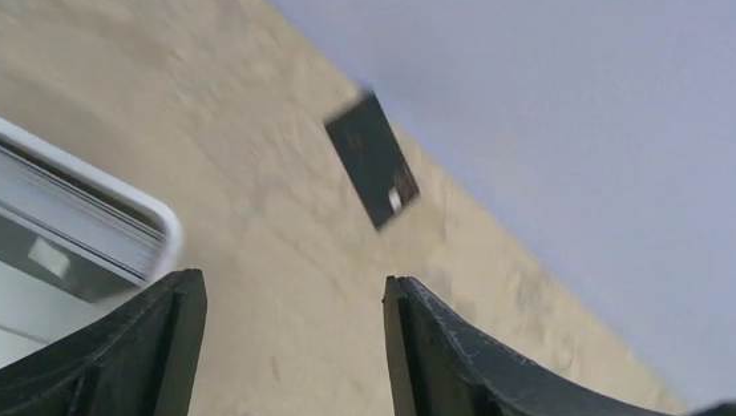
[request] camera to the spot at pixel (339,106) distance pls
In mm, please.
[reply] About 380 mm from the camera.
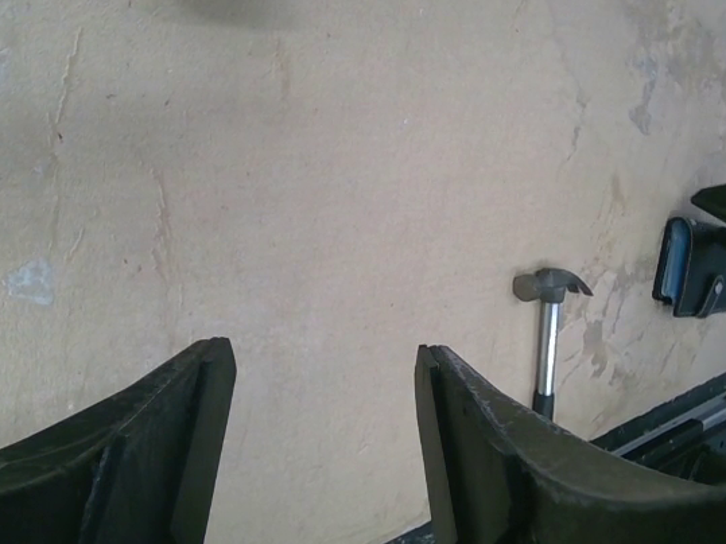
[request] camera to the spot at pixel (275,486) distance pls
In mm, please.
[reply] About 289 mm from the camera.
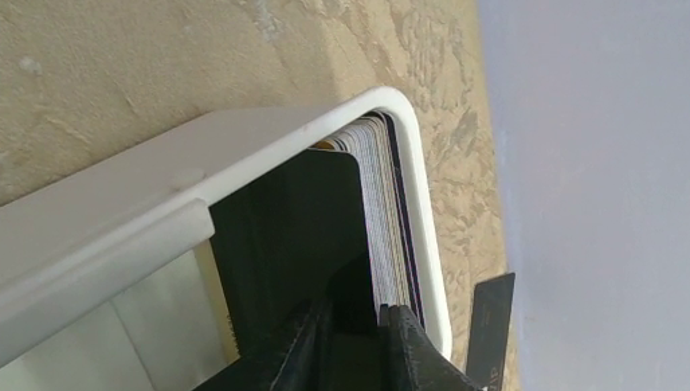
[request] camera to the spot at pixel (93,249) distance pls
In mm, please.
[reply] About 97 mm from the camera.
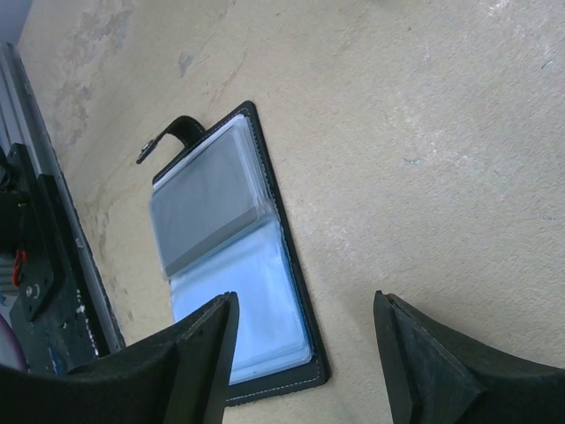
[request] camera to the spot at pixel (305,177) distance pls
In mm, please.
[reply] About 198 mm from the camera.
